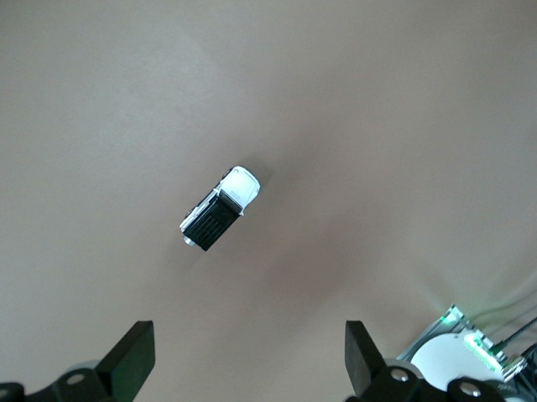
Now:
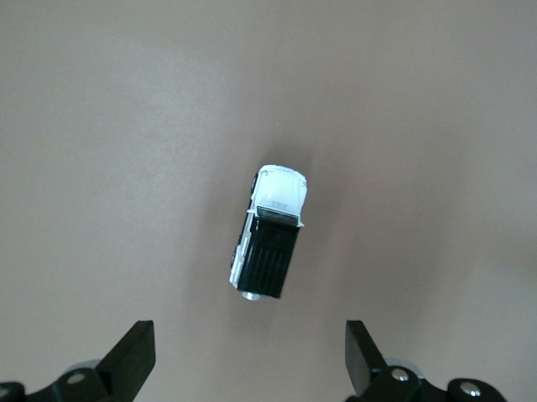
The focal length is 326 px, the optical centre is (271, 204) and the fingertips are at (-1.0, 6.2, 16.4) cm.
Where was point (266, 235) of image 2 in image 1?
[217, 209]
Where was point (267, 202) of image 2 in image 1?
[228, 189]
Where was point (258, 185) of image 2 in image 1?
[228, 176]
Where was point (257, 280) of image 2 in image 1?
[197, 233]
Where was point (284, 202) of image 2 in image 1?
[239, 195]
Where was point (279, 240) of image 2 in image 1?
[224, 216]
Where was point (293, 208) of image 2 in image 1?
[242, 201]
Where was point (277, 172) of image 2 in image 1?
[244, 175]
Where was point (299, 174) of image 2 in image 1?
[257, 182]
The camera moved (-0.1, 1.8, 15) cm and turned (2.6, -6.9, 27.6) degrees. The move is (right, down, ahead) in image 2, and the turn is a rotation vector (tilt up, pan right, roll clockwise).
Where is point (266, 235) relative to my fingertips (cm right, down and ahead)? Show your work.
In image 1: (217, 209)
Lens distortion: small
With the camera's turn undone = (217, 209) rotated by (-2.6, 6.9, -27.6) degrees = (267, 238)
Disparity in y = 238 - 235 = 3 px, too small to triangulate
Depth ~ 30.0 cm
Right of the camera = (x - centre x) * depth / focal length = (266 - 271) * 30.0 / 326 = -0.5 cm
Down from the camera = (y - centre y) * depth / focal length = (235 - 204) * 30.0 / 326 = 2.9 cm
From the fingertips = (right, down, depth) - fingertips = (-0.5, 2.9, 30.0) - (-1.0, 6.2, 16.4) = (0.5, -3.3, 13.6) cm
Would the fingertips close on that exact spot? no
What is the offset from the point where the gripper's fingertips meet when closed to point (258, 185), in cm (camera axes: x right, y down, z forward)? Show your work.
In image 1: (228, 176)
Lens distortion: small
With the camera's turn undone = (228, 176) rotated by (-2.6, 6.9, -27.6) degrees = (262, 204)
Disparity in y = 204 - 185 = 19 px
Pixels from centre = 204 - 204 = 0 px
Depth = (focal length * move down - pixels from centre * move ahead) / disparity = (326 * 1.8 - 0 * 15) / 19 = (586.8 - 0) / 19 = 586.8 / 19 = 30.9 cm
Right of the camera = (x - centre x) * depth / focal length = (258 - 271) * 30.9 / 326 = -1.2 cm
Down from the camera = (y - centre y) * depth / focal length = (185 - 204) * 30.9 / 326 = -1.8 cm
From the fingertips = (right, down, depth) - fingertips = (-1.2, -1.8, 30.9) - (-1.0, 6.2, 16.4) = (-0.2, -8.0, 14.5) cm
Would the fingertips close on that exact spot? no
